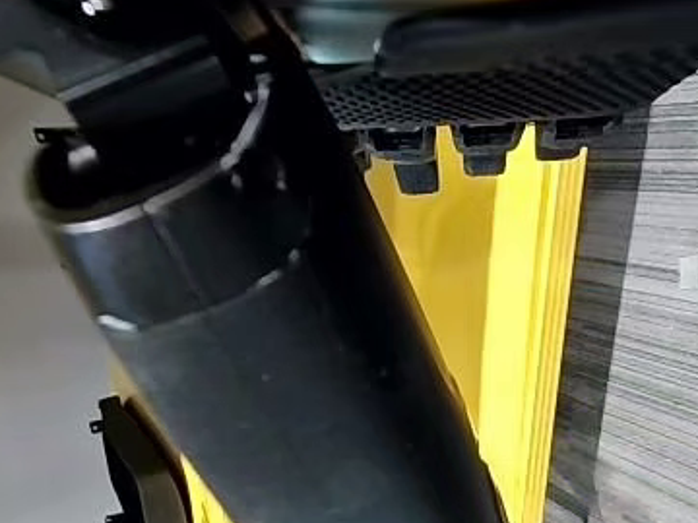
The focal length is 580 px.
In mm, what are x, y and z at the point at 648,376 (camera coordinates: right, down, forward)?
(417, 158, 760)

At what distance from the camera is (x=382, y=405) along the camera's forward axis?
0.238 ft

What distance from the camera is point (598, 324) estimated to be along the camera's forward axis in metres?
0.824

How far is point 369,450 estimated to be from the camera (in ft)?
0.241

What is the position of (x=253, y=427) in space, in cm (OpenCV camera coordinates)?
(-1.2, 2.0, 7.1)

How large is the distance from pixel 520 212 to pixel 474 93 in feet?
2.083

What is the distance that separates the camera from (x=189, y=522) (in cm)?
60.1

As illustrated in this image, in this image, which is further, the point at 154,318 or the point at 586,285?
the point at 586,285

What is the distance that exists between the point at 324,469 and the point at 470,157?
0.248ft

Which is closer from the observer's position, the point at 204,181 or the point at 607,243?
the point at 204,181

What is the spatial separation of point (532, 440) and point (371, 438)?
698mm

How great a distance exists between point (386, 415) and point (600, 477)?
0.909 meters

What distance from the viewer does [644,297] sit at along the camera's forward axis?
759mm

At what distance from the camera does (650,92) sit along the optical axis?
7.4 cm

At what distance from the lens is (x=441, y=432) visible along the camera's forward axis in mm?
79

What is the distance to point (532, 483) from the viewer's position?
712mm

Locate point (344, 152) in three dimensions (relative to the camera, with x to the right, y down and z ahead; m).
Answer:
(0.000, -0.012, 0.069)

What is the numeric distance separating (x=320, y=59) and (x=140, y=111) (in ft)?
0.064

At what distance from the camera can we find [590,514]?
85.7cm

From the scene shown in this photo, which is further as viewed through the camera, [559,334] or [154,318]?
[559,334]

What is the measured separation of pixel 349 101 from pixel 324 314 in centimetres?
3.0

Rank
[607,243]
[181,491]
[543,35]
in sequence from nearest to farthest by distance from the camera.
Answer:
[543,35] < [181,491] < [607,243]

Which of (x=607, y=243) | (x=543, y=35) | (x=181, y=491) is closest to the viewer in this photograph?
(x=543, y=35)
